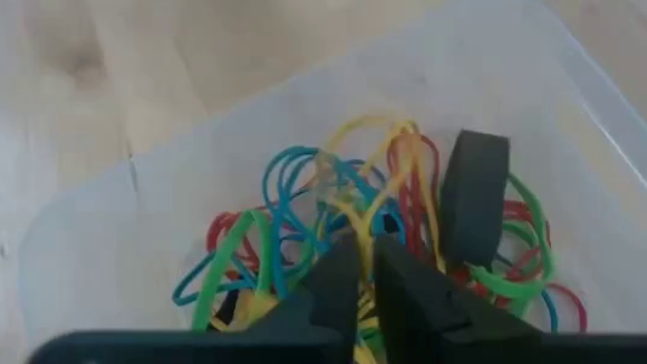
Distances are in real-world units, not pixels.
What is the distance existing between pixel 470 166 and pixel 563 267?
0.213 ft

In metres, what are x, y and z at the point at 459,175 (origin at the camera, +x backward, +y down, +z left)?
(-0.164, -0.003, -0.057)

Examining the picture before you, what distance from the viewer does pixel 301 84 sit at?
0.224 meters

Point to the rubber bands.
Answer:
(364, 221)

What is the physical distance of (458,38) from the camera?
21.9 cm

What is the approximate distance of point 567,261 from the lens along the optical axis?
0.174 meters

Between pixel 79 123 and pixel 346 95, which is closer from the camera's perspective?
pixel 346 95

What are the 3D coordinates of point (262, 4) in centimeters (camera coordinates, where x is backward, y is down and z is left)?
(-24.7, -11.0, 3.7)

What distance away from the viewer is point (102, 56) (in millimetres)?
253

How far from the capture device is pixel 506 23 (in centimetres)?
21.7

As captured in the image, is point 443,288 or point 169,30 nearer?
point 443,288

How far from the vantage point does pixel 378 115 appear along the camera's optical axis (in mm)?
211

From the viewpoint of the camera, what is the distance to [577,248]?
0.575 ft

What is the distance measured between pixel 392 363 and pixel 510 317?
0.033 m

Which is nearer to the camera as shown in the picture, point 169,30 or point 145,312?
point 145,312

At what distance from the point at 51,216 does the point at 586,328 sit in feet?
0.910

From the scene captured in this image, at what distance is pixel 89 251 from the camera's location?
21.2 centimetres

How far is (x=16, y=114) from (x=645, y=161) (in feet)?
1.159
